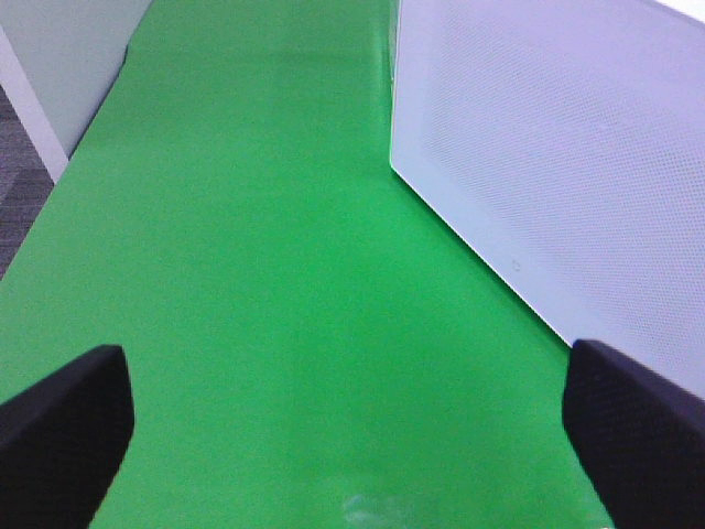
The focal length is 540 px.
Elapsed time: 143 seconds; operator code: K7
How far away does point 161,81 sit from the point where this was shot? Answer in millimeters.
About 665 millimetres
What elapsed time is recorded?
143 seconds
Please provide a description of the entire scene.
A plain green surface occupies most of the view, with a large pale panel of finely dotted texture on the right and a greyish panel at the upper left. Two dark gripper fingers extend into the view from the lower left and lower right, and nothing is held between them. A small pale patch is visible on the green surface near the bottom.
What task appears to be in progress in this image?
No clear task is evident
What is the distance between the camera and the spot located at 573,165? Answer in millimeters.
About 327 millimetres
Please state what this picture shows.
The picture shows a largely bare green surface bordered by pale panels, with two dark gripper fingers at the lower edges.
